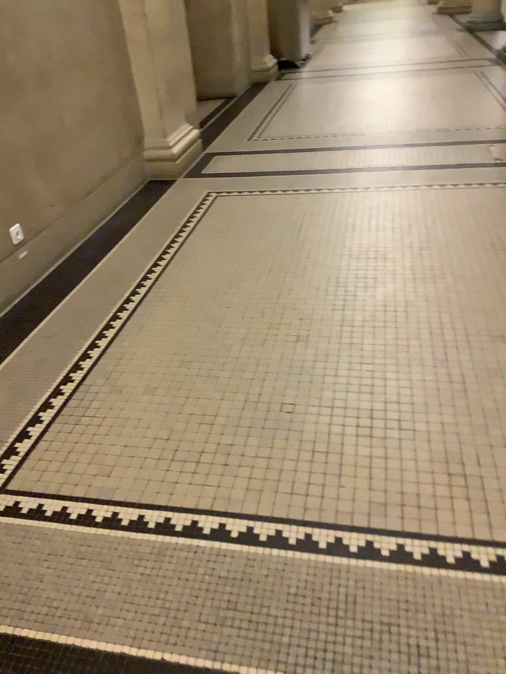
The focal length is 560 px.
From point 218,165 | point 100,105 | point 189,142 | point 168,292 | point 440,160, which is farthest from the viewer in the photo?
point 189,142

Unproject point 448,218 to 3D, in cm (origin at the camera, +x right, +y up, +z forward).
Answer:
(114, 65, 325)

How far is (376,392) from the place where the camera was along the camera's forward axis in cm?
198

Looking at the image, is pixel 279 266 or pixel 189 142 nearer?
pixel 279 266

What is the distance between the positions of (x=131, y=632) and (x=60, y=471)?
63cm

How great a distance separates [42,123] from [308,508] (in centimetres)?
244

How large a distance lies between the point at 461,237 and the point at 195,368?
5.64 feet

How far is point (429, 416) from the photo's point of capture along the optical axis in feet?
6.09

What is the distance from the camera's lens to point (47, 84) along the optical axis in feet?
9.72

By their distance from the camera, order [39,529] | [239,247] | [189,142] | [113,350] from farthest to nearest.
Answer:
[189,142], [239,247], [113,350], [39,529]

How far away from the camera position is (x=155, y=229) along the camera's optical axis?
3.54 meters

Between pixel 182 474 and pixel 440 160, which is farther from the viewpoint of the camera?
pixel 440 160

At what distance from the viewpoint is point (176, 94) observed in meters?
4.73

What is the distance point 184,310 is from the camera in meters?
2.59

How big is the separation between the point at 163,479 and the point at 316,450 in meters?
0.49

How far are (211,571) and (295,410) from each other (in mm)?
661

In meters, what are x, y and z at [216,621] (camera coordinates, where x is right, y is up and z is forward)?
(-0.08, -0.69, 1.32)

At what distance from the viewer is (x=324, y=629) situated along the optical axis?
1283 millimetres

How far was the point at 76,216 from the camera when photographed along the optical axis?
130 inches

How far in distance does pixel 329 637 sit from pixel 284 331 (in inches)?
51.1

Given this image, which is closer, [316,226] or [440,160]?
[316,226]

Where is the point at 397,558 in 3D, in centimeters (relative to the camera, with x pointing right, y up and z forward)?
(37, -58, 141)

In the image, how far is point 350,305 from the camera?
250 centimetres
